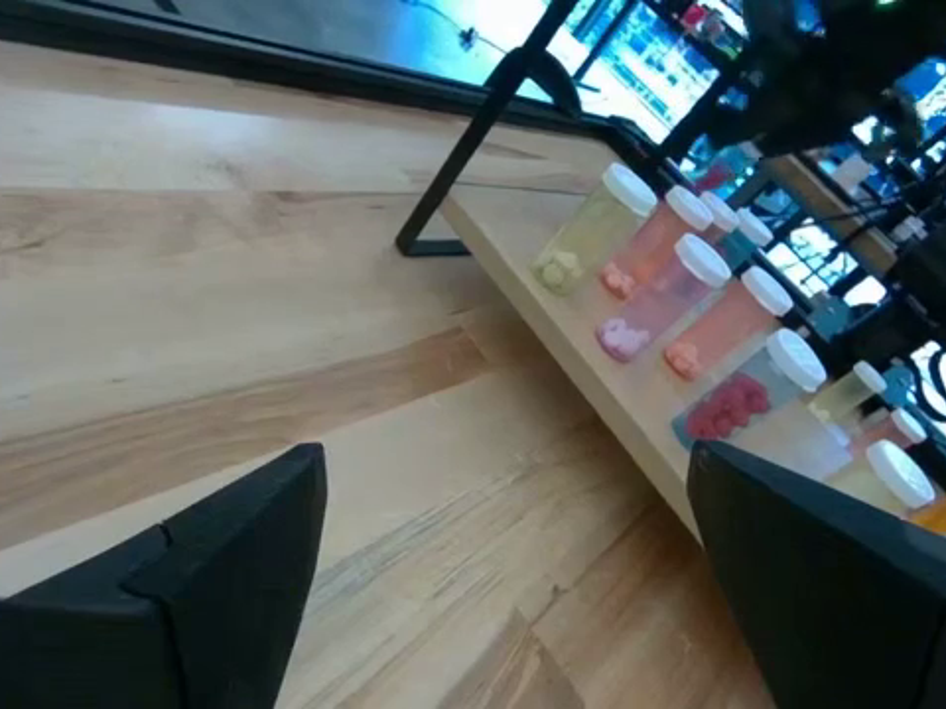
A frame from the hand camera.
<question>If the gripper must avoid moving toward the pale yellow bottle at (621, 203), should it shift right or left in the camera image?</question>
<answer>left</answer>
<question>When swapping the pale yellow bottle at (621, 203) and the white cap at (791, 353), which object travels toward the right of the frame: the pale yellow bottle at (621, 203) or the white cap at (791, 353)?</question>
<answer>the pale yellow bottle</answer>
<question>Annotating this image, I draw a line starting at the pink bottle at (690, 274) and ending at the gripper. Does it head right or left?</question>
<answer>left</answer>
